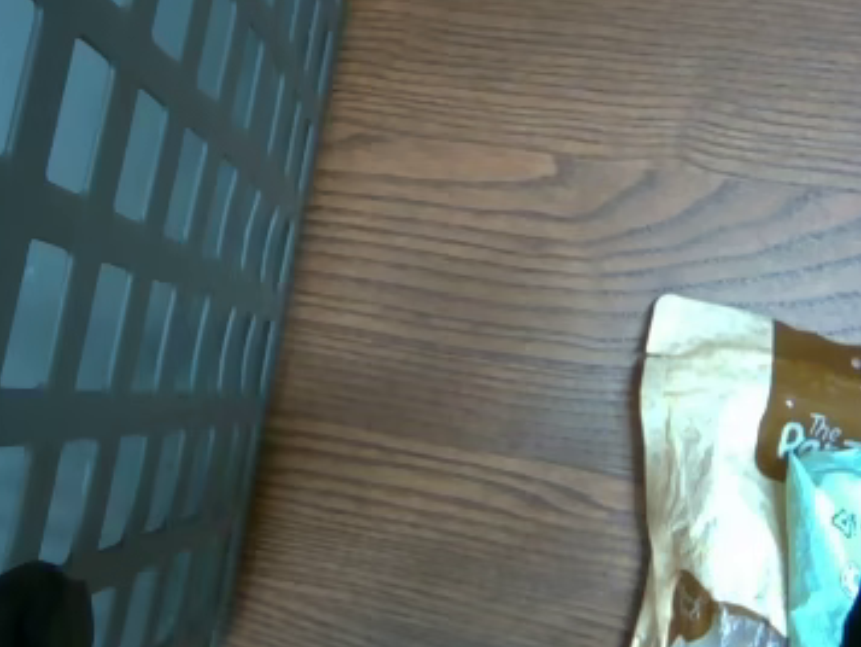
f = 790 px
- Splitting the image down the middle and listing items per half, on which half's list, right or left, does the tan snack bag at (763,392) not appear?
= left
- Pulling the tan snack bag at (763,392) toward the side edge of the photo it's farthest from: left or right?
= left
